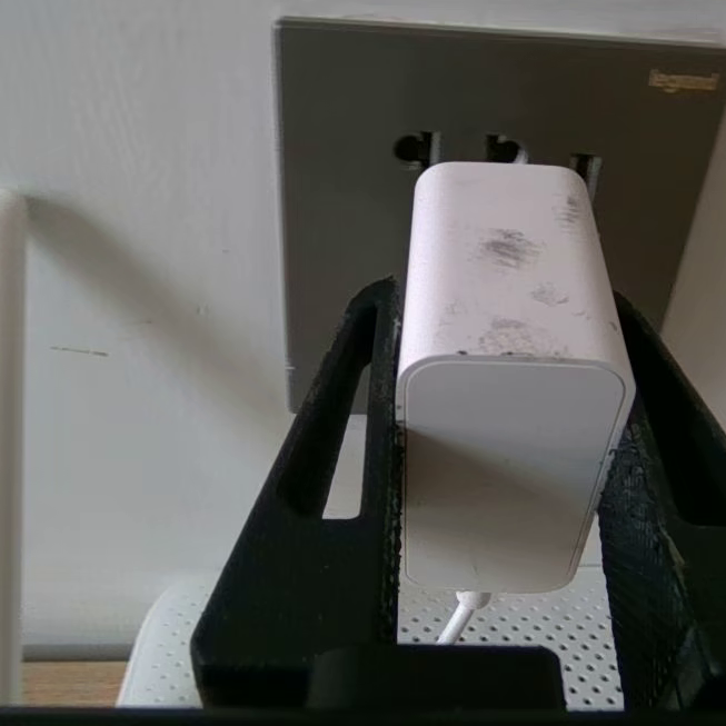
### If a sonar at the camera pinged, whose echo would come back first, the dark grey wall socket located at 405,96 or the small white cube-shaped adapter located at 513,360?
the small white cube-shaped adapter

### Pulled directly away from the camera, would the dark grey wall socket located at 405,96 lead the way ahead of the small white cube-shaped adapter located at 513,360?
yes

